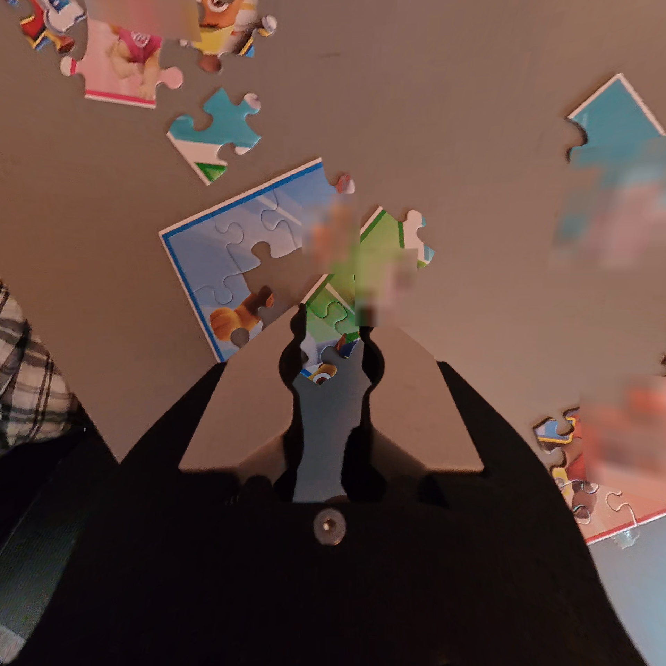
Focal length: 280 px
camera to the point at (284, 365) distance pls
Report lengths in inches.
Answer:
4 in
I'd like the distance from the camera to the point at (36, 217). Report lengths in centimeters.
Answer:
15 cm
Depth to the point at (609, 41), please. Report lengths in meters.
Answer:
0.14 m
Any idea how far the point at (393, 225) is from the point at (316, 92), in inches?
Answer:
3 in
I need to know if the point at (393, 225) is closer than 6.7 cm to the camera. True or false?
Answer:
False
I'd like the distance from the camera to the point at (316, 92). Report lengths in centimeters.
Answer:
15 cm
